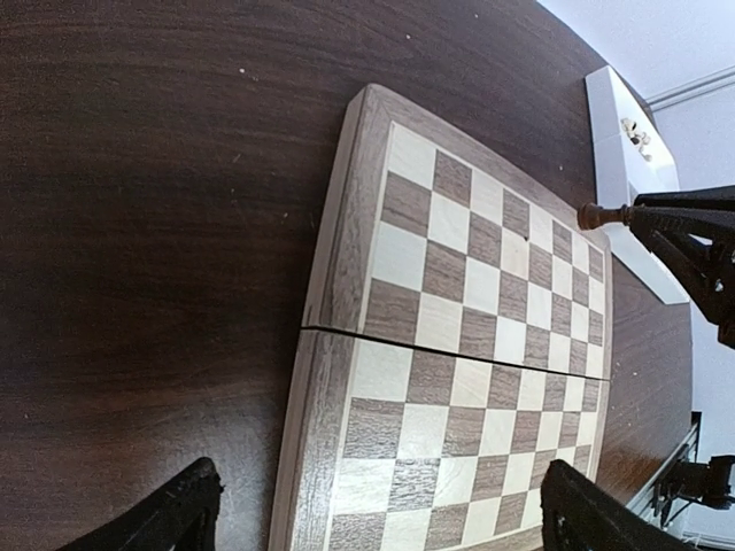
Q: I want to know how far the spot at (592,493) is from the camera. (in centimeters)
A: roughly 7.1 cm
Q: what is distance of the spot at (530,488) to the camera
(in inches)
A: roughly 9.3 in
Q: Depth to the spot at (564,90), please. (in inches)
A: roughly 15.4 in
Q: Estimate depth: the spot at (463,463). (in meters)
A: roughly 0.205 m
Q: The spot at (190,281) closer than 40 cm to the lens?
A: yes
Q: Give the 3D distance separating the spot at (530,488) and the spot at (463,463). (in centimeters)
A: roughly 7.9 cm
